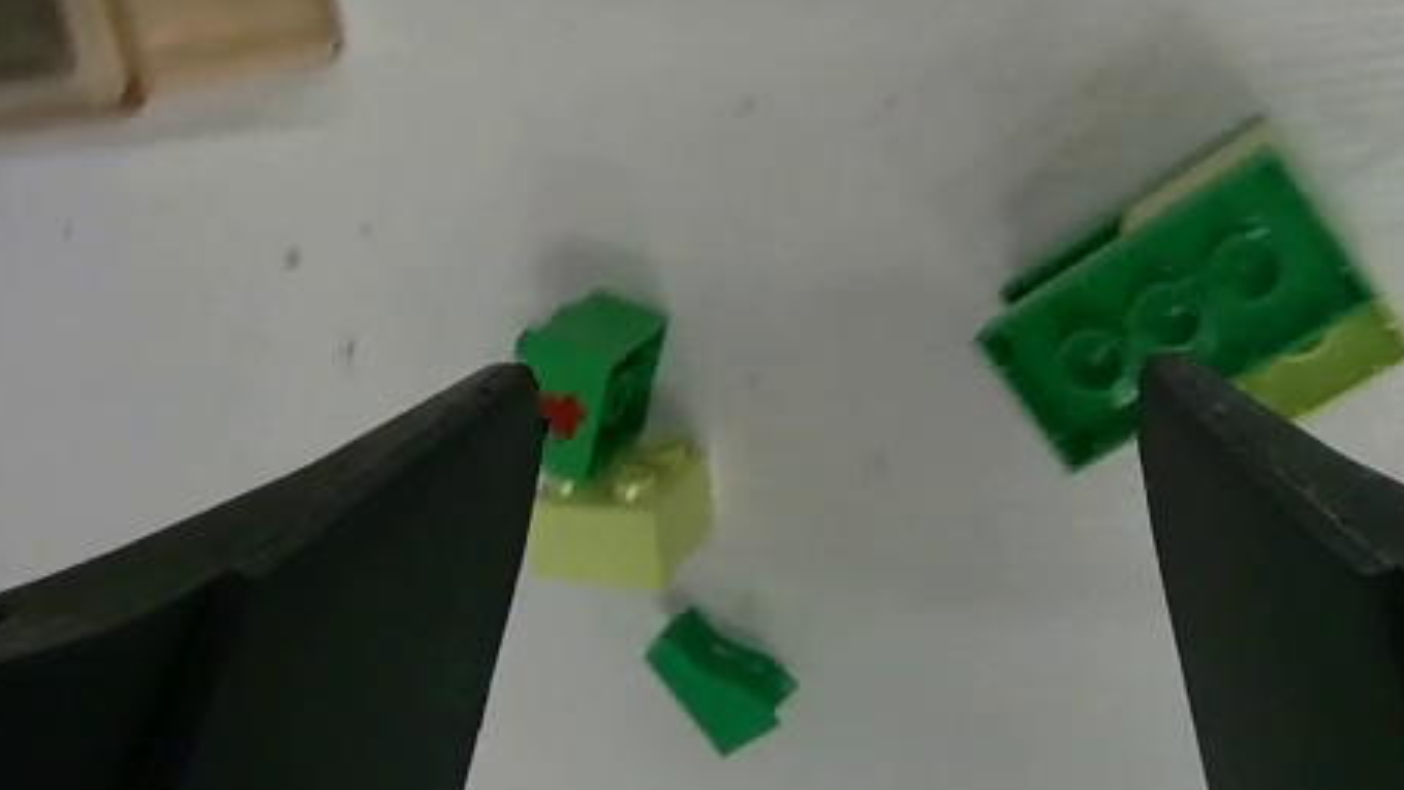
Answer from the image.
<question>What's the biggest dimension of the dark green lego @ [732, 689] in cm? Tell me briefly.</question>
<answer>3.4 cm, roughly.</answer>
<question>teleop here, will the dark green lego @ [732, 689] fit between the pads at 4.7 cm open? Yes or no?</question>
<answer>Yes.</answer>
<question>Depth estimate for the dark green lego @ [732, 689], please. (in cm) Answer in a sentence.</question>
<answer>It's about 28.6 cm away.</answer>
